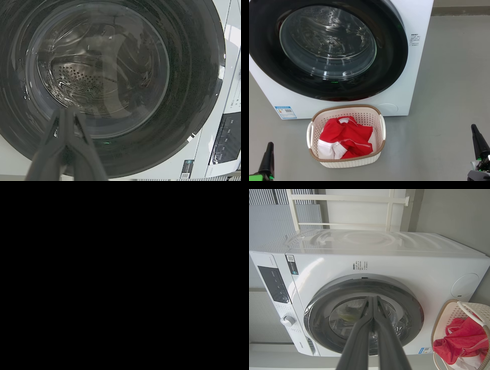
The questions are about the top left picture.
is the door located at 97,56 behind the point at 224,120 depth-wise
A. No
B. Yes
A
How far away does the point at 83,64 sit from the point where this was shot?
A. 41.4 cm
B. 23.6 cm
A
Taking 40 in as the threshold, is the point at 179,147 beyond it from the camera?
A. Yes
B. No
B
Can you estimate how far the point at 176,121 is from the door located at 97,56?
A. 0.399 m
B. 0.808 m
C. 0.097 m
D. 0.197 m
D
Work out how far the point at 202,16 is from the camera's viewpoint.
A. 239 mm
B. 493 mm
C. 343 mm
C
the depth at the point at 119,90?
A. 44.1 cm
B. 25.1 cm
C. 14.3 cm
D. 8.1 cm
A
